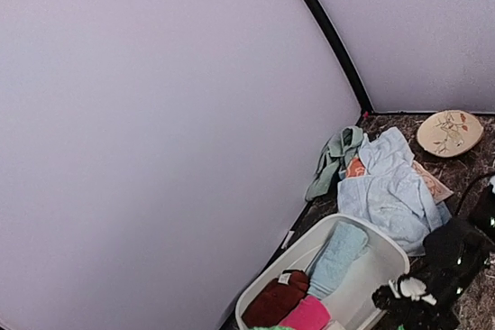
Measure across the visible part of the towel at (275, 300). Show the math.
Actual span: about 17.4 cm
Edge pixels: (249, 327), (304, 272)
Span in the image = sqrt((304 - 249)^2 + (327 - 272)^2) = 78 px
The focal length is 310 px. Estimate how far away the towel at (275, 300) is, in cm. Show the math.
Distance from the camera = focal length * actual span / span in the image = 310 * 17.4 / 78 = 69.2 cm
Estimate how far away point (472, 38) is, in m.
0.575
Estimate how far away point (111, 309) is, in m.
0.618
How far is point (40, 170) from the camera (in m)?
0.504
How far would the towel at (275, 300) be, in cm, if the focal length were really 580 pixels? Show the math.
Distance from the camera = focal length * actual span / span in the image = 580 * 17.4 / 78 = 129.4 cm
